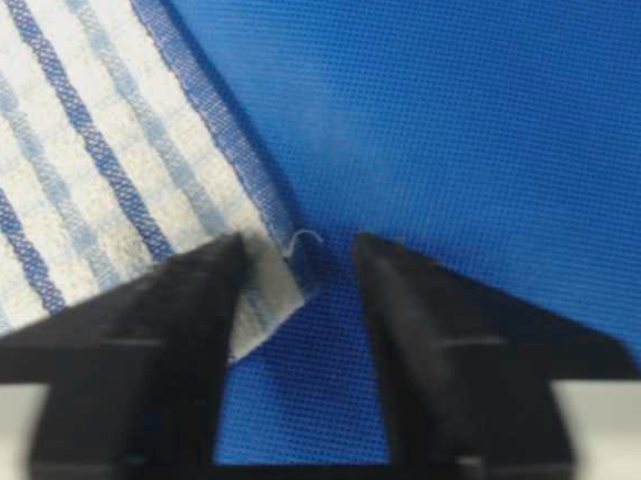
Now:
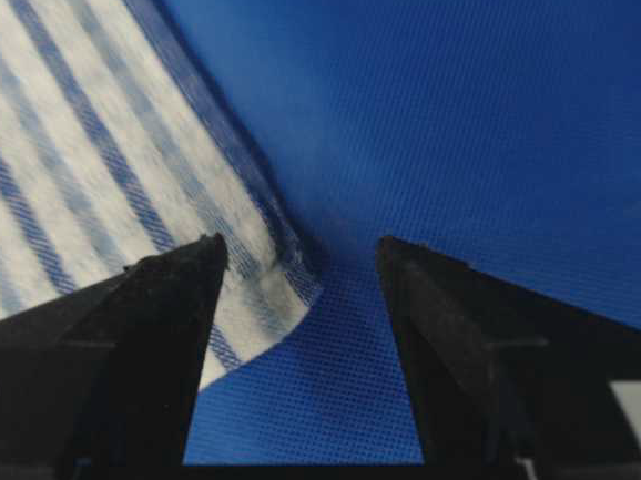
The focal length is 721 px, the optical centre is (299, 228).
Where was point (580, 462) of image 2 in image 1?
on the gripper
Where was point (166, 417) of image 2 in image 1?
on the gripper
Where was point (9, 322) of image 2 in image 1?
on the gripper
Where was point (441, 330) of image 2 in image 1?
on the gripper
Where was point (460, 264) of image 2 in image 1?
on the gripper
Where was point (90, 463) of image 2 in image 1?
on the gripper
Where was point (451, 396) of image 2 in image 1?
on the gripper
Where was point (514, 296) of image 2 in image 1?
on the gripper
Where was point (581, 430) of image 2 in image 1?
on the gripper
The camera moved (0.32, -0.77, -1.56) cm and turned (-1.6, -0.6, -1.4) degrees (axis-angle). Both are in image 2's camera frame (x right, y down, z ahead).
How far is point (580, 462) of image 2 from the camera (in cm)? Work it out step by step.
Same point in image 1: it moves with the camera, so can't triangulate
Estimated depth ≈ 7.8 cm
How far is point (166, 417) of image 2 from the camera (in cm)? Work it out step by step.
Same point in image 1: it moves with the camera, so can't triangulate
Estimated depth ≈ 11.8 cm
